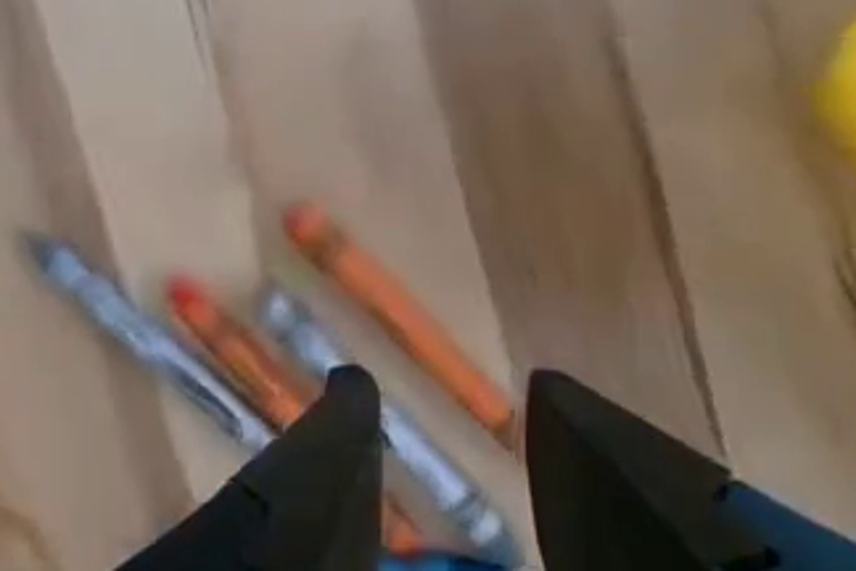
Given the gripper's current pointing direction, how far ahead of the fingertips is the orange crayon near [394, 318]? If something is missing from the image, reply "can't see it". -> 0.088 m
